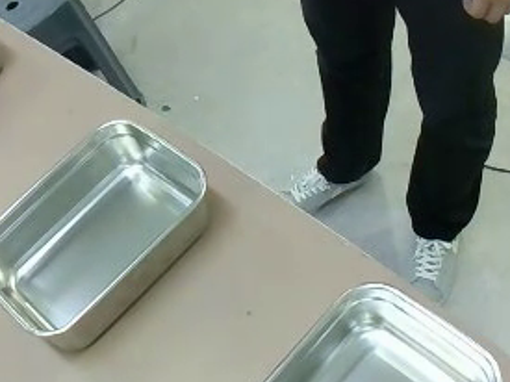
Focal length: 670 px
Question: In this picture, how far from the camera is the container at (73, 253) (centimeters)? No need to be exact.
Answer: roughly 58 cm

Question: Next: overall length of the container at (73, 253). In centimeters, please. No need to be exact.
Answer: roughly 19 cm

